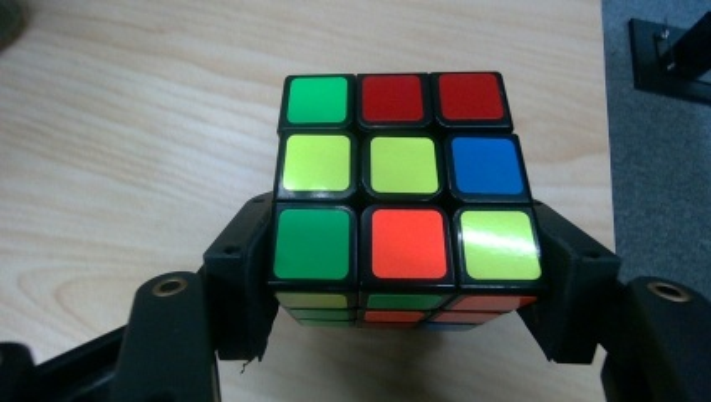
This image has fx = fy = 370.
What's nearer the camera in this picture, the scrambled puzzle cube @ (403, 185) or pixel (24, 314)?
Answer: The scrambled puzzle cube @ (403, 185)
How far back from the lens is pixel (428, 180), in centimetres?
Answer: 7.6 centimetres
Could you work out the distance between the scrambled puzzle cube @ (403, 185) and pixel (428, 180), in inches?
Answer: 0.2 inches
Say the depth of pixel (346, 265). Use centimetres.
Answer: 6.9 centimetres
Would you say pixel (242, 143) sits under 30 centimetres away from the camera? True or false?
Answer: True
